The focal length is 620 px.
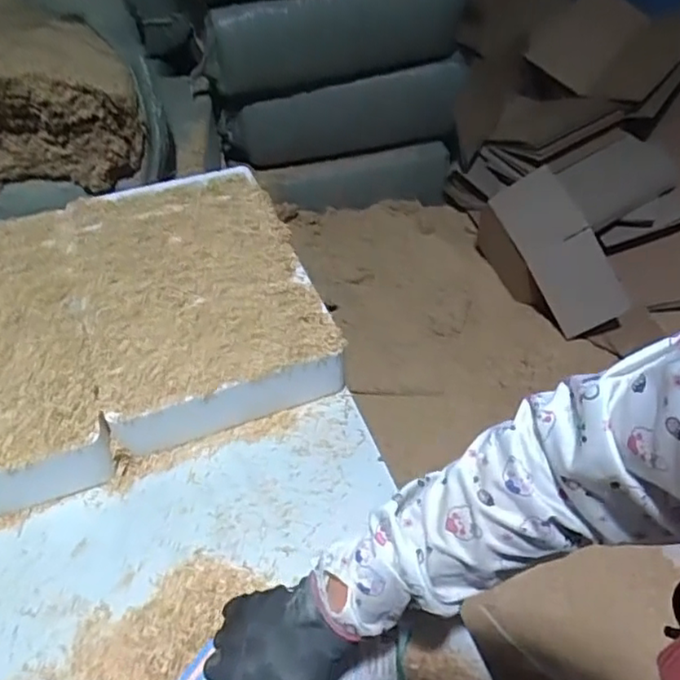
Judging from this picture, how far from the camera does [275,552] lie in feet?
1.829

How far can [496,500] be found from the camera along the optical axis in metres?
0.366

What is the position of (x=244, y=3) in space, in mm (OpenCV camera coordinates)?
(-269, -945, 1740)

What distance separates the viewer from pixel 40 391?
0.593 meters

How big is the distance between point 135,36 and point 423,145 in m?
0.911

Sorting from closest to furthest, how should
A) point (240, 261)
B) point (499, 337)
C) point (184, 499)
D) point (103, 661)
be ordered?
point (103, 661)
point (184, 499)
point (240, 261)
point (499, 337)

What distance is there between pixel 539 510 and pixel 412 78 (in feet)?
5.456

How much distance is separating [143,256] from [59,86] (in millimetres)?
813

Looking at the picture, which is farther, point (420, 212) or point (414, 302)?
point (420, 212)

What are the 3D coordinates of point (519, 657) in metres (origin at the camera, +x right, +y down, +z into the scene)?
(0.347, 0.612, 1.195)

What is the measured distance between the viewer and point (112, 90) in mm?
1314

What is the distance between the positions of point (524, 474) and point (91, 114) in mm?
1324

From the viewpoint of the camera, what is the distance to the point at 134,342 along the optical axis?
637 mm

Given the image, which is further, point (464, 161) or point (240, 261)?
point (464, 161)

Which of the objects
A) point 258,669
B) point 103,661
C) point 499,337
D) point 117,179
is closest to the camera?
point 258,669

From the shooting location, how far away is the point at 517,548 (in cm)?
37.4

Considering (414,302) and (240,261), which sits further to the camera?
(414,302)

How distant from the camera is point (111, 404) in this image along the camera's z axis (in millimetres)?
587

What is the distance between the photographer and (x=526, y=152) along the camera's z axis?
6.206 feet

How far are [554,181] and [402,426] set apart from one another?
0.863m

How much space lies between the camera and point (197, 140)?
63.58 inches

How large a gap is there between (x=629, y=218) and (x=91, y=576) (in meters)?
1.779

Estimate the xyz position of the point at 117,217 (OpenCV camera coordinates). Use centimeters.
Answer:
(-28.7, -15.8, 79.8)
